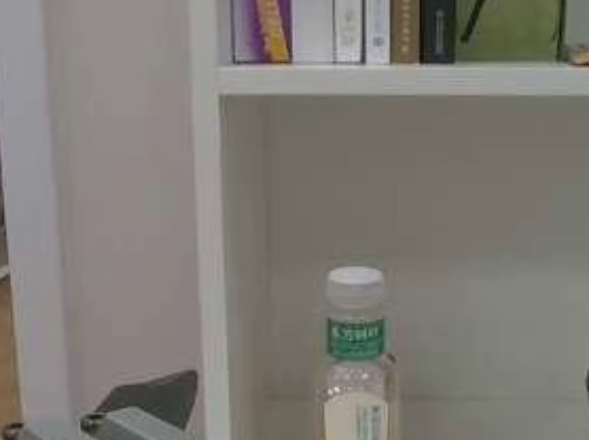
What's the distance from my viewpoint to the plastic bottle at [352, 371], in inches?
It's 22.7 inches away.
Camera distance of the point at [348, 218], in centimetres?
Around 81.4 centimetres.
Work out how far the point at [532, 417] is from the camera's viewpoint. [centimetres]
Looks like 80.0 centimetres.
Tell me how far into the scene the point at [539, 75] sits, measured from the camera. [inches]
Maybe 21.1 inches.
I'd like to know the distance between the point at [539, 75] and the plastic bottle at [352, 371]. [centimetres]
approx 23.6 centimetres
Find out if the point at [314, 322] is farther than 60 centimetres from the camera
Yes
